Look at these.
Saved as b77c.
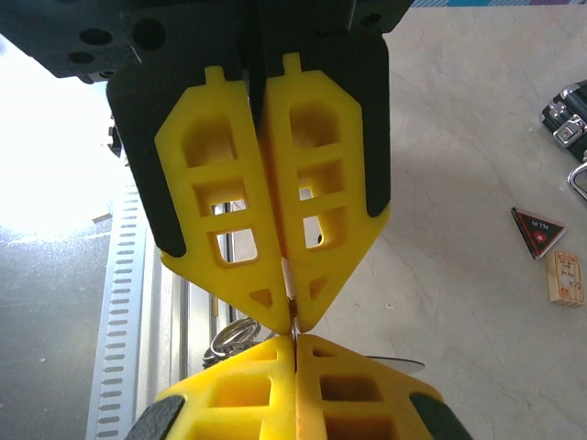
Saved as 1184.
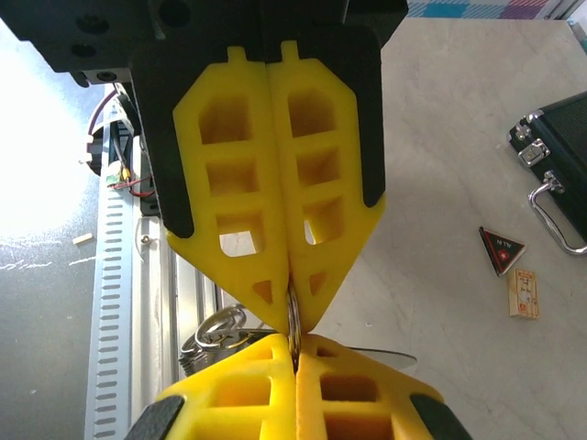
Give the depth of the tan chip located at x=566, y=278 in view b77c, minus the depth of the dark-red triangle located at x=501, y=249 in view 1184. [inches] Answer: -2.8 inches.
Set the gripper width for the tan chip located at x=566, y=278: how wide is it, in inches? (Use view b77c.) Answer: 1.4 inches.
